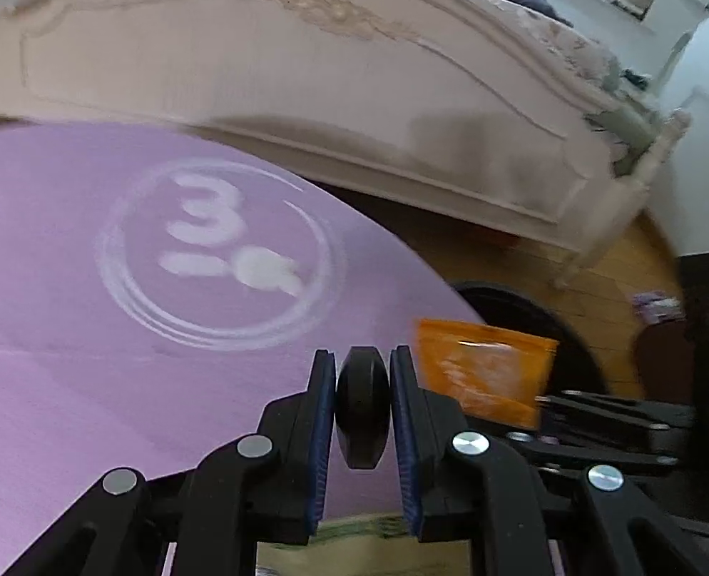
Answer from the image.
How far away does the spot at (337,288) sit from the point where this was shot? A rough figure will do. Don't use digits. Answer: Twenty-seven centimetres
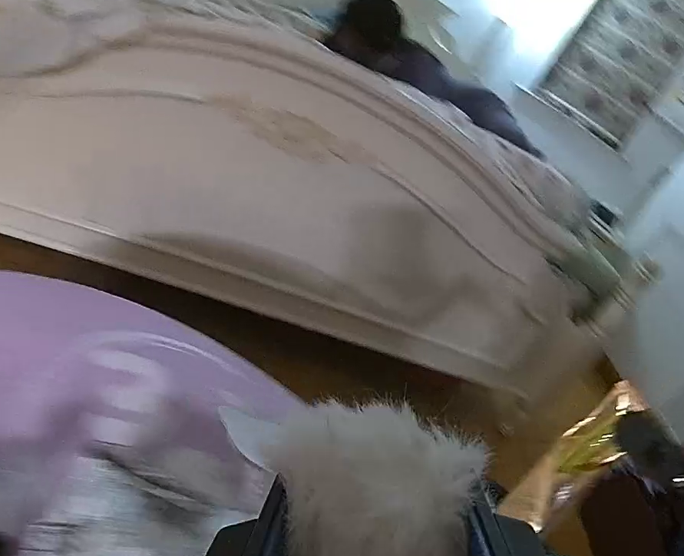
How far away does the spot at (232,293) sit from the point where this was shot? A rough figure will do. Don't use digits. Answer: One hundred five centimetres
